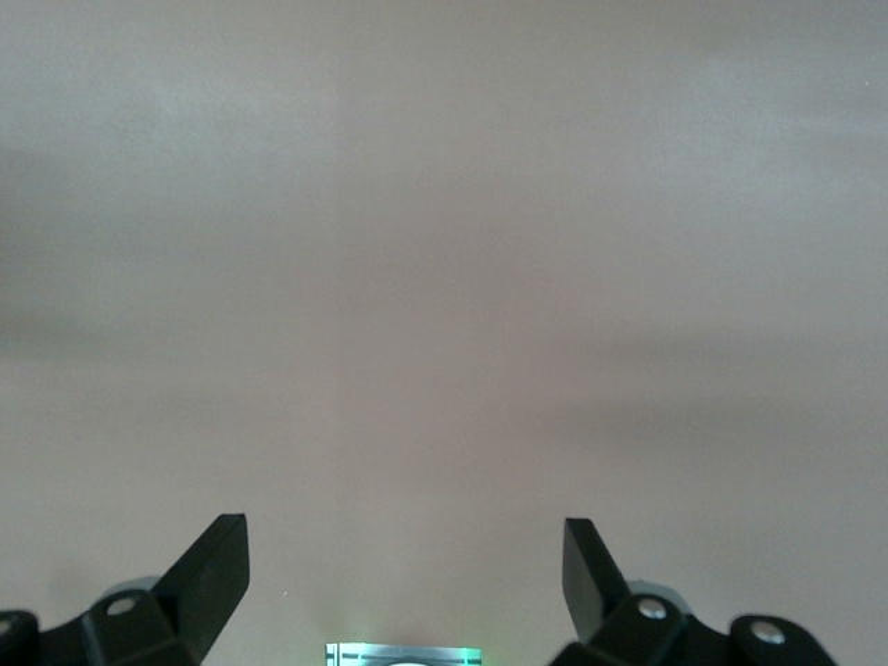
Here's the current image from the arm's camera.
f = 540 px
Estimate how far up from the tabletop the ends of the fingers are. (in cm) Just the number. 40.7
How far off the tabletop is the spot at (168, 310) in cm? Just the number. 0.0
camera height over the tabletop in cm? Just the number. 55.3
